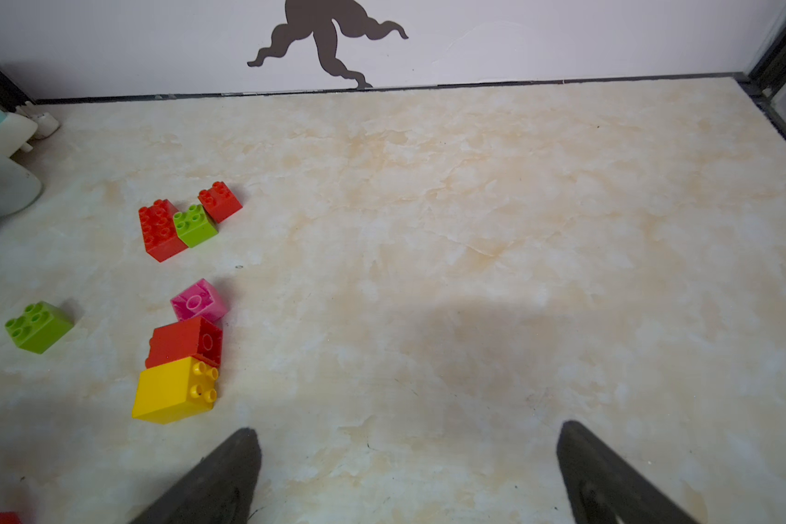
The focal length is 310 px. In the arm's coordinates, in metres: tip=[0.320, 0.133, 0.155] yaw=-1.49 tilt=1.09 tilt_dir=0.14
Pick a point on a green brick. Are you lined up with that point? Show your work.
Green brick: at (194, 226)
Spot straight below the gripper: (433, 479)
Gap right in the image ≈ -0.242 m
Gap up in the image ≈ 0.206 m
Image right, in the arm's axes = (cos(yaw), sin(yaw)) = (cos(-1.49), sin(-1.49)) = (0.081, -0.997)
Image up, in the arm's axes = (-sin(yaw), cos(yaw)) = (0.997, 0.081)
Move = gap right × image right + gap up × image up = -0.242 × (0.081, -0.997) + 0.206 × (0.997, 0.081) = (0.186, 0.258) m
Goal = tip + move = (0.320, 0.133) + (0.186, 0.258) = (0.506, 0.391) m
Length of the move = √(0.186² + 0.258²) = 0.318 m
Lined up (within 0.02 m)? 0.318 ≥ 0.02, so no
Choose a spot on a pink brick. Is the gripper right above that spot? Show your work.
Pink brick: at (200, 301)
Spot straight below the gripper: (433, 479)
Gap right in the image ≈ -0.200 m
Gap up in the image ≈ 0.122 m
Image right, in the arm's axes = (cos(yaw), sin(yaw)) = (cos(-1.49), sin(-1.49)) = (0.081, -0.997)
Image up, in the arm's axes = (-sin(yaw), cos(yaw)) = (0.997, 0.081)
Move = gap right × image right + gap up × image up = -0.200 × (0.081, -0.997) + 0.122 × (0.997, 0.081) = (0.105, 0.209) m
Goal = tip + move = (0.320, 0.133) + (0.105, 0.209) = (0.425, 0.342) m
Length of the move = √(0.105² + 0.209²) = 0.234 m
Lined up (within 0.02 m)? 0.234 ≥ 0.02, so no
